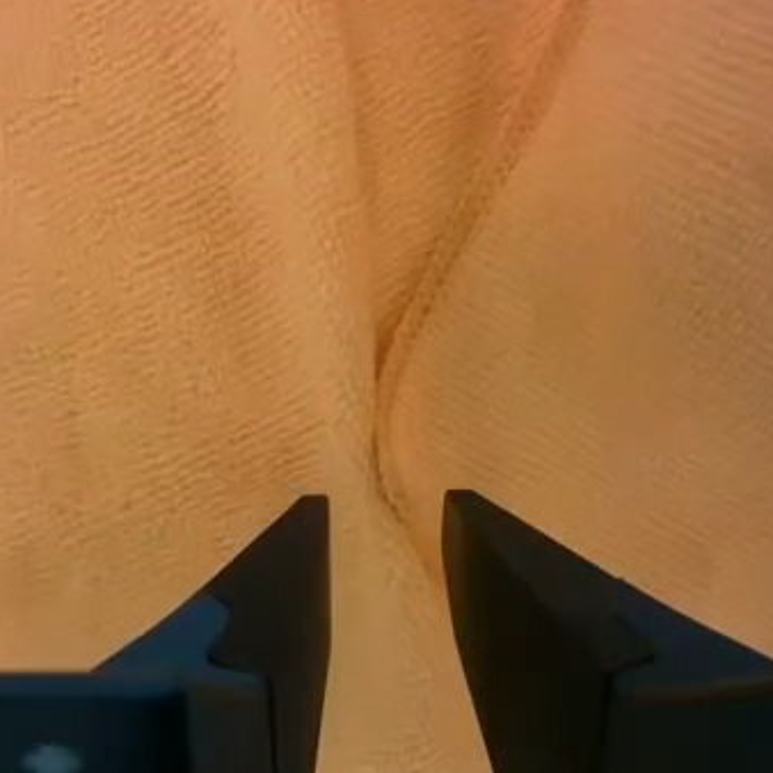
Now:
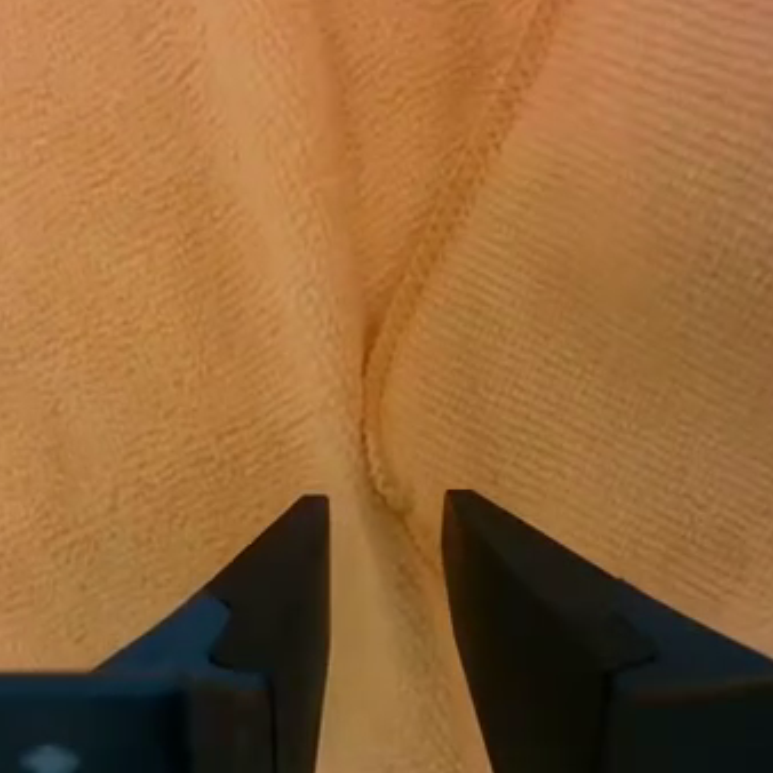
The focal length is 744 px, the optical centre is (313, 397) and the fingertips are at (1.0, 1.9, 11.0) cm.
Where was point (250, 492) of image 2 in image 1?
[259, 494]
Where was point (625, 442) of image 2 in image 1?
[618, 450]
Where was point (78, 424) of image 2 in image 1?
[96, 424]
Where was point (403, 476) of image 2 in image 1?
[407, 478]
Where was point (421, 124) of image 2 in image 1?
[435, 154]
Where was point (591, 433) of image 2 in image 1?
[586, 441]
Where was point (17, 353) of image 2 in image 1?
[36, 353]
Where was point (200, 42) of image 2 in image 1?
[228, 61]
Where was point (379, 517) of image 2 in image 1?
[382, 525]
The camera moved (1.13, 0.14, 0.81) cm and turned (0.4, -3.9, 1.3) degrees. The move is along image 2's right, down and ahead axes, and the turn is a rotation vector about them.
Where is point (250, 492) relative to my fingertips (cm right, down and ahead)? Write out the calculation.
Same point in image 1: (259, 494)
Lens distortion: small
Without the rotation = (259, 494) rotated by (-0.4, 3.9, -1.3) degrees = (312, 500)
Parallax in x = 312 - 250 = 62 px
Pixels from centre = 312 - 313 = -1 px
Depth = (focal length * move right - pixels from centre * move ahead) / parallax = (744 * 1.13 - (-1) * 0.81) / 62 = (840.72 - (-0.81)) / 62 = 841.53 / 62 = 13.6 cm
Right of the camera = (x - centre x) * depth / focal length = (250 - 313) * 13.6 / 744 = -1.2 cm
Down from the camera = (y - centre y) * depth / focal length = (492 - 397) * 13.6 / 744 = 1.7 cm
From the fingertips = (right, down, depth) - fingertips = (-1.2, 1.7, 13.6) - (1.0, 1.9, 11.0) = (-2.2, -0.2, 2.6) cm
Between the fingers? no
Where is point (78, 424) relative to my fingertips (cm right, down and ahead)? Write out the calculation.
Same point in image 1: (96, 424)
Lens distortion: small
Without the rotation = (96, 424) rotated by (-0.4, 3.9, -1.3) degrees = (151, 433)
Parallax in x = 151 - 78 = 73 px
Pixels from centre = 151 - 313 = -162 px
Depth = (focal length * move right - pixels from centre * move ahead) / parallax = (744 * 1.13 - (-162) * 0.81) / 73 = (840.72 - (-131.22)) / 73 = 971.94 / 73 = 13.3 cm
Right of the camera = (x - centre x) * depth / focal length = (78 - 313) * 13.3 / 744 = -4.2 cm
Down from the camera = (y - centre y) * depth / focal length = (424 - 397) * 13.3 / 744 = 0.5 cm
From the fingertips = (right, down, depth) - fingertips = (-4.2, 0.5, 13.3) - (1.0, 1.9, 11.0) = (-5.2, -1.4, 2.3) cm
Between the fingers? no
